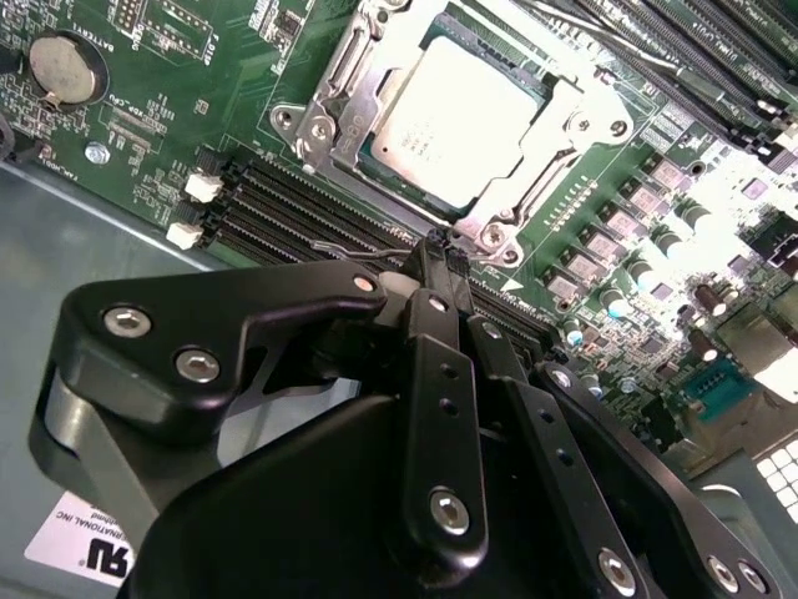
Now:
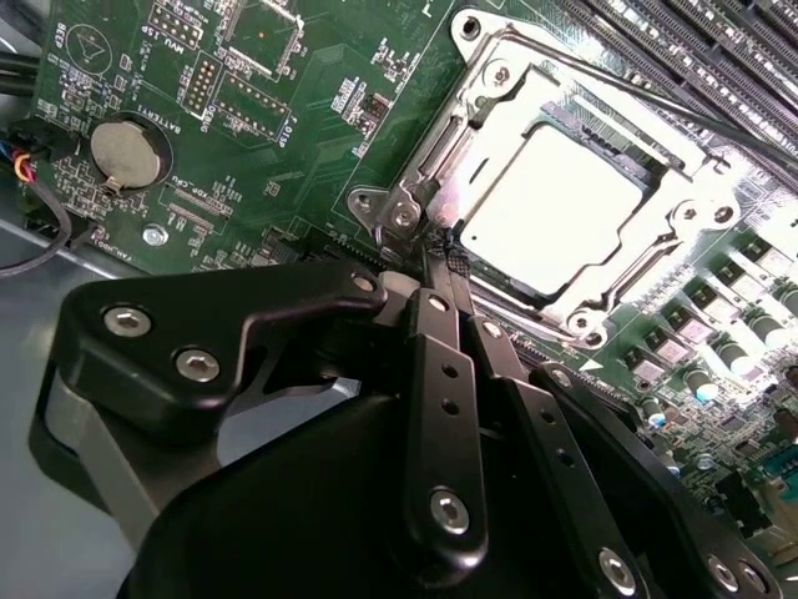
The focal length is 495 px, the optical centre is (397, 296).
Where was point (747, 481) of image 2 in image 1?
[669, 404]
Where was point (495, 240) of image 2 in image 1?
[406, 152]
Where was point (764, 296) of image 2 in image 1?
[667, 213]
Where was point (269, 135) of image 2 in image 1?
[195, 53]
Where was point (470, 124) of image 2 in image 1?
[373, 36]
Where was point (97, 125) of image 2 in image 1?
[35, 41]
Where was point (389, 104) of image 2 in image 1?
[301, 21]
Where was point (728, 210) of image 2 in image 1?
[623, 124]
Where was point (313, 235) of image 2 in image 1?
[240, 151]
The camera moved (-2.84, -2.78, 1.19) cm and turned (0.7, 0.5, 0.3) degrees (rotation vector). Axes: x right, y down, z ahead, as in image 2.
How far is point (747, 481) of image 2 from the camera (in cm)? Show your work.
Same point in image 1: (669, 404)
Lens distortion: small
Without the rotation = (669, 404) rotated by (-0.7, -0.5, -0.3) degrees = (665, 408)
Shift in x = 665 - 747 = -82 px
Pixels from centre = 665 - 397 = 268 px
Depth = (focal length * move right - pixels from centre * move ahead) / shift = (495 * (-2.84) - 268 * 1.19) / (-82) = (-1405.8 - 318.92) / (-82) = -1724.72 / (-82) = 21.0 cm
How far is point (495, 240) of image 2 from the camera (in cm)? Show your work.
Same point in image 1: (406, 152)
Lens distortion: small
Without the rotation = (406, 152) rotated by (-0.7, -0.5, -0.3) degrees = (401, 159)
Shift in x = 401 - 495 = -94 px
Pixels from centre = 401 - 397 = 4 px
Depth = (focal length * move right - pixels from centre * move ahead) / shift = (495 * (-2.84) - 4 * 1.19) / (-94) = (-1405.8 - 4.76) / (-94) = -1410.56 / (-94) = 15.0 cm
